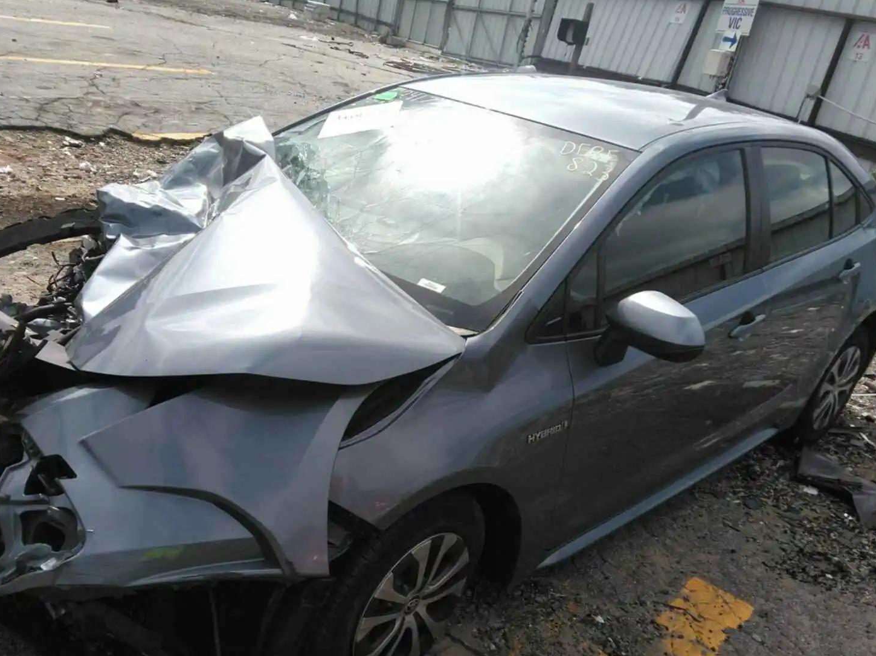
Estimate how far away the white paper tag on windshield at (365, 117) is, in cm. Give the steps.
Edges: (322, 125), (399, 111)
Real size ≈ 34.0 cm
Apparent size = √((399 - 322)² + (125 - 111)²) = 78 px
Focal length ≈ 790 px
Distance from the camera = focal length · real size / apparent size = 790 · 34.0 / 78 = 344.4 cm
